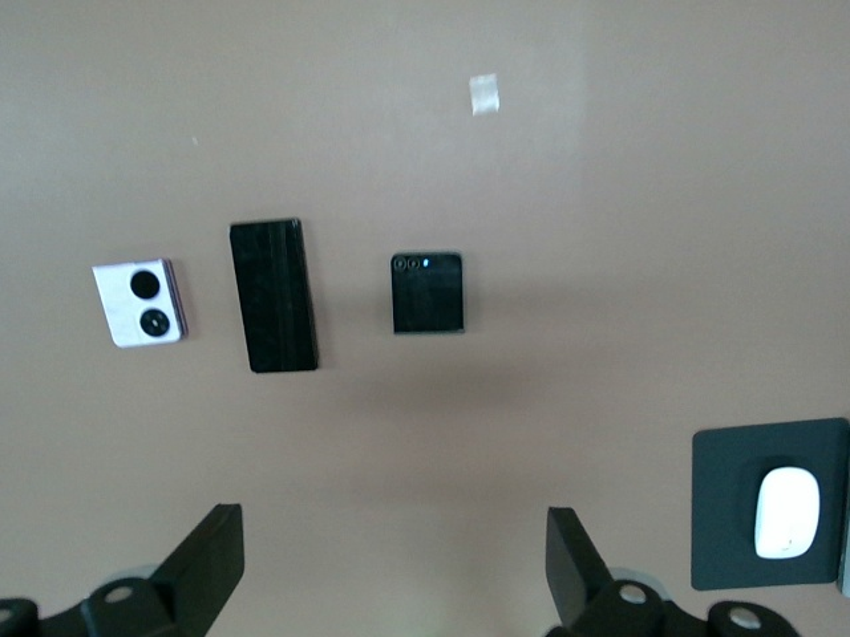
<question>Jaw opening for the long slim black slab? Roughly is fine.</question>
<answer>73 mm</answer>
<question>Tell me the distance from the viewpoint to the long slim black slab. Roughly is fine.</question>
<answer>524 mm</answer>
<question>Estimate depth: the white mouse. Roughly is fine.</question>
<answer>546 mm</answer>
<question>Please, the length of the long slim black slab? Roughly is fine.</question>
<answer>155 mm</answer>
